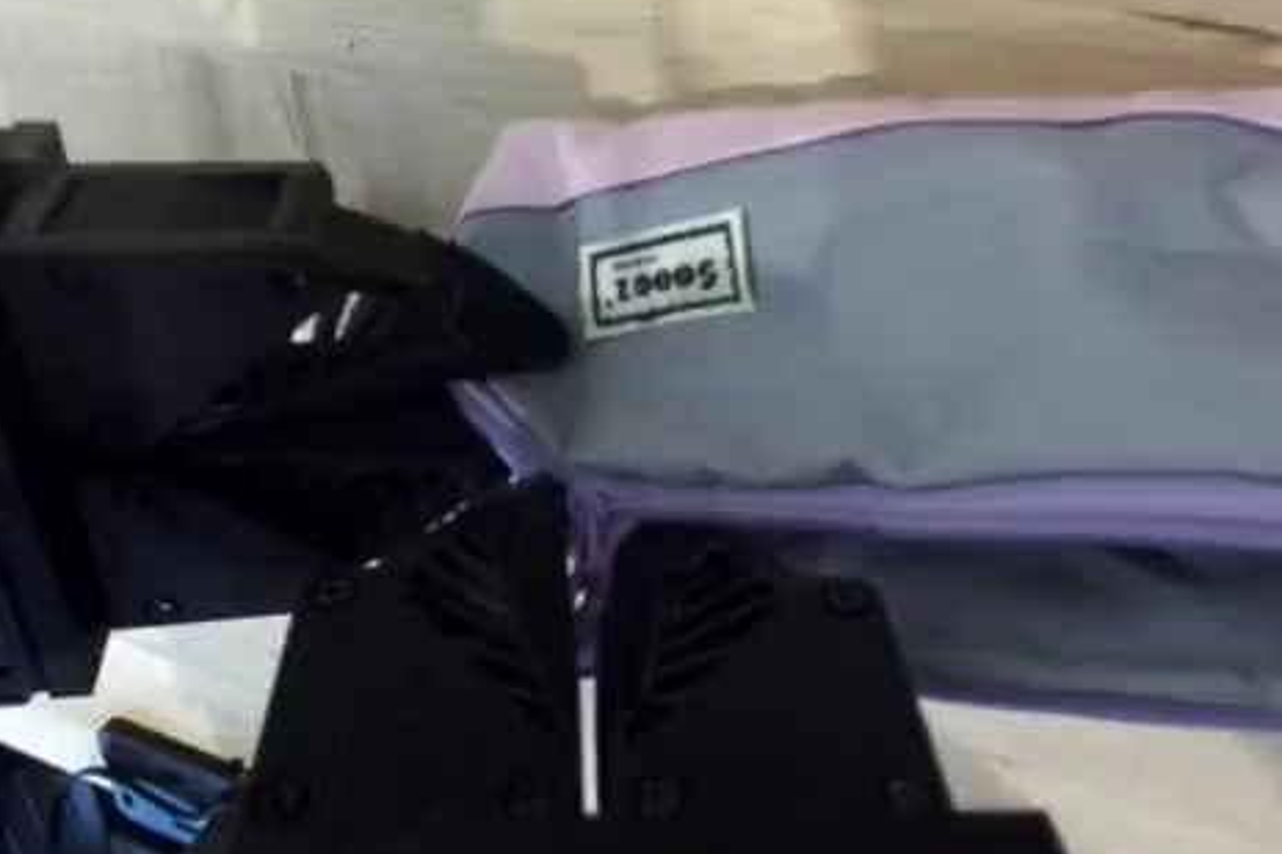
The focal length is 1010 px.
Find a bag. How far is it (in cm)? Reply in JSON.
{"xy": [1020, 349], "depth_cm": 17.1}
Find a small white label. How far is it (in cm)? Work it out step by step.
Position in the image: (664, 274)
Edges: (656, 229), (673, 322)
Apparent span = √((673 - 656)² + (322 - 229)²) = 95 px
Actual span ≈ 2.0 cm
Distance from the camera = focal length · actual span / apparent span = 1010 · 2.0 / 95 = 21.3 cm
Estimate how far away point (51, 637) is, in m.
0.191
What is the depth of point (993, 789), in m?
0.318
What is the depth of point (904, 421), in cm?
17.9
